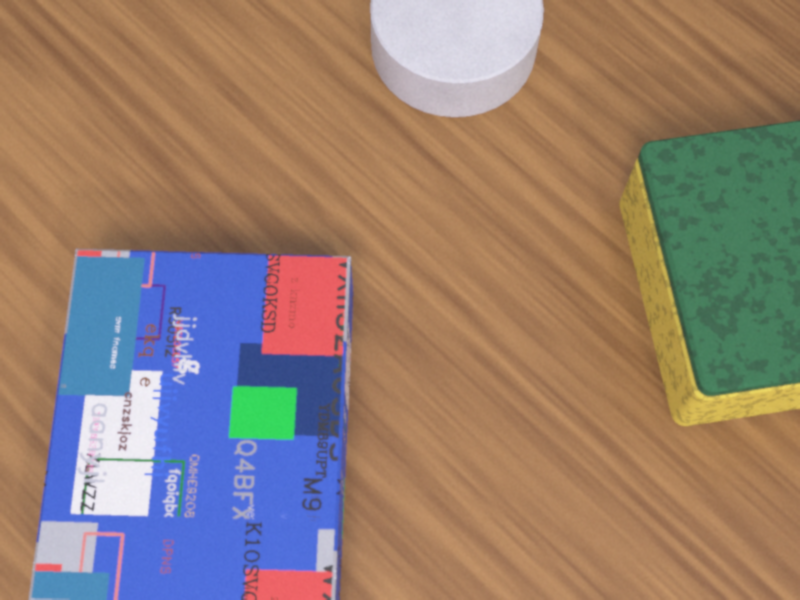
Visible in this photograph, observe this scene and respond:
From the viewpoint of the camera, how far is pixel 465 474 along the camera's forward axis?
32.4 cm

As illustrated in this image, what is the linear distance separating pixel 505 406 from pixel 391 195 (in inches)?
2.81

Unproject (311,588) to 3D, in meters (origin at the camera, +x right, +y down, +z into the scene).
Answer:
(-0.021, 0.068, 0.285)

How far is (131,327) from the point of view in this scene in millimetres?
308

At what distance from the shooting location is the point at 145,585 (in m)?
0.285

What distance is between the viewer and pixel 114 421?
29.9cm

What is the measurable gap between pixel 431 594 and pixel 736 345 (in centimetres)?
10.0

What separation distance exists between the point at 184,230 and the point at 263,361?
0.063 meters

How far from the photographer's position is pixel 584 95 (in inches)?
14.41

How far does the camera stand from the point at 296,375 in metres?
0.304

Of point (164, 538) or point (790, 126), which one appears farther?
point (790, 126)

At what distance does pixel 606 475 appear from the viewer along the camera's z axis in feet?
1.063

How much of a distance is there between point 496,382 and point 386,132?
84 millimetres

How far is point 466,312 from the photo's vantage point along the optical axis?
1.117ft

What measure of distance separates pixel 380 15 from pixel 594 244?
9.1cm

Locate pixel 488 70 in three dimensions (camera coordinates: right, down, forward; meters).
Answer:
(0.025, -0.066, 0.345)

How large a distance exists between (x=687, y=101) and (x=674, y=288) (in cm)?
8.3

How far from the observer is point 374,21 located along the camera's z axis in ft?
1.150

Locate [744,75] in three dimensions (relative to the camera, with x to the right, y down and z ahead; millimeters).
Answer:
(105, -69, 369)

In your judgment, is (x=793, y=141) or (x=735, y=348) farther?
(x=793, y=141)
